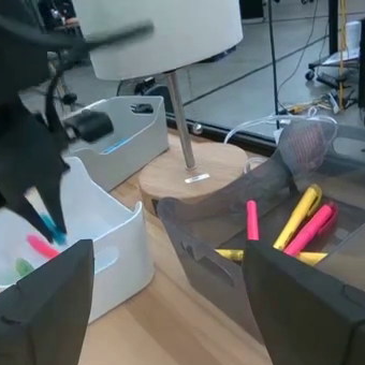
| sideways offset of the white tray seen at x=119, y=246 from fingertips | Left 0.03 m |
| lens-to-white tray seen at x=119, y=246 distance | 0.29 m |
